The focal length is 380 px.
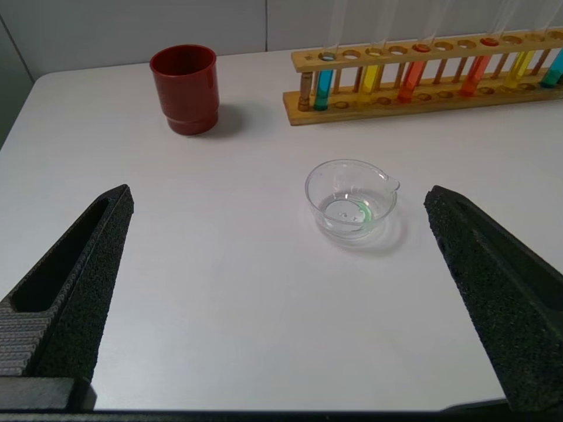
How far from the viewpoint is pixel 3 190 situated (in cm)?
42.7

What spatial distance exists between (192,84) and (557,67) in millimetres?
482

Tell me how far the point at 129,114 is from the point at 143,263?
0.846 feet

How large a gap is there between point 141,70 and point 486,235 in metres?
0.62

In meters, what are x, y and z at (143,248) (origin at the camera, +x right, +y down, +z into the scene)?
(-0.141, 0.039, 0.378)

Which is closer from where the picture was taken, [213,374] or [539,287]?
[539,287]

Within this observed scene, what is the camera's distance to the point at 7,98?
0.64m

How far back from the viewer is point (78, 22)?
0.56 m

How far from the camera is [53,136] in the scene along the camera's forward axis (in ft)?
1.61

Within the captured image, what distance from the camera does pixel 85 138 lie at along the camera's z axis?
0.49 metres

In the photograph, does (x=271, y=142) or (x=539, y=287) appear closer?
(x=539, y=287)

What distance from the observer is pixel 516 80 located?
53.5 cm

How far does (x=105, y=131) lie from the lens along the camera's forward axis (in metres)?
0.50

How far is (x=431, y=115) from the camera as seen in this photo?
0.53 m

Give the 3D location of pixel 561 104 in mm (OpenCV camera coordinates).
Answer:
(379, -145, 544)

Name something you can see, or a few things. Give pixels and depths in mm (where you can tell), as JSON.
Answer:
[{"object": "beaker", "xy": [350, 198]}, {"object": "wooden rack", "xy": [440, 75], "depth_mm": 537}, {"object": "red cup", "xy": [186, 87], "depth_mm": 437}]

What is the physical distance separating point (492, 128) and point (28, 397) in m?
0.57

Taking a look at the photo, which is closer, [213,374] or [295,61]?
[213,374]
